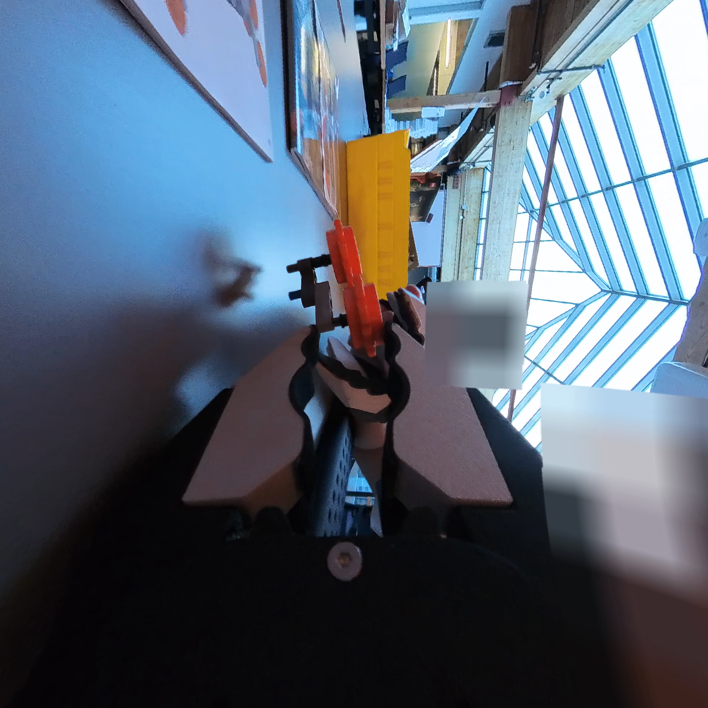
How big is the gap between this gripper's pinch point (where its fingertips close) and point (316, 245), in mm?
166

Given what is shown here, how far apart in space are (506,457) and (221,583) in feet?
0.209

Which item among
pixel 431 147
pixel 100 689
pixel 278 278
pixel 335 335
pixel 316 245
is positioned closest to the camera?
pixel 100 689

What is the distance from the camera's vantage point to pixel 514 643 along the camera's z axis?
0.041m

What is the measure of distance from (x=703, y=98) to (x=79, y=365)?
260.96 inches

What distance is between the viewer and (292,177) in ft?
0.694

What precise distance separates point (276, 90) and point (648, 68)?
269.20 inches

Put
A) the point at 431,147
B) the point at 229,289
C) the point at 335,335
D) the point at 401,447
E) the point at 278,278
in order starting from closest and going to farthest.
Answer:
1. the point at 401,447
2. the point at 229,289
3. the point at 278,278
4. the point at 335,335
5. the point at 431,147

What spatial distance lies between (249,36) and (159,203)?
0.116 metres

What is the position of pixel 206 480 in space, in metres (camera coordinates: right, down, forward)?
(-0.033, 0.029, 0.067)

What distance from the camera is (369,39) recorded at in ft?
7.535

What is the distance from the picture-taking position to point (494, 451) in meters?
0.073

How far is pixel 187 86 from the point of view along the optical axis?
0.325ft

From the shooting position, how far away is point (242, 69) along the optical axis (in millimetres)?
131

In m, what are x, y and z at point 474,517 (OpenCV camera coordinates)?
(0.024, 0.033, 0.060)

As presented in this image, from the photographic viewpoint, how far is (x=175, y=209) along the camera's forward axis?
0.307 feet

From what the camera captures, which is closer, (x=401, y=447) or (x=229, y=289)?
(x=401, y=447)

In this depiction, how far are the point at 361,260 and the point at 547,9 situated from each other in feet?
25.402

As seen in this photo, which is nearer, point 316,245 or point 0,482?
point 0,482

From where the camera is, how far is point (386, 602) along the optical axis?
0.045 metres

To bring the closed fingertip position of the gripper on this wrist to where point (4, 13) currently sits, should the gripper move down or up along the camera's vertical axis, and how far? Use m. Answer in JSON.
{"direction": "up", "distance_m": 0.045}

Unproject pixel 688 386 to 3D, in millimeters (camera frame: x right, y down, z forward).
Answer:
(2037, 199, 1810)

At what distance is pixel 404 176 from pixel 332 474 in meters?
0.454

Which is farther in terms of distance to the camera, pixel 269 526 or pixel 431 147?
pixel 431 147

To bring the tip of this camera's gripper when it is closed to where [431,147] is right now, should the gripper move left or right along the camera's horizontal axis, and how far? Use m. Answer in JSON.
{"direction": "right", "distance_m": 0.299}

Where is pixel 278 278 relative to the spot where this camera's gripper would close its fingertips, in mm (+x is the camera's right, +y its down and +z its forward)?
(-47, -33, 33)

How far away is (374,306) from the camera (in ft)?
0.433
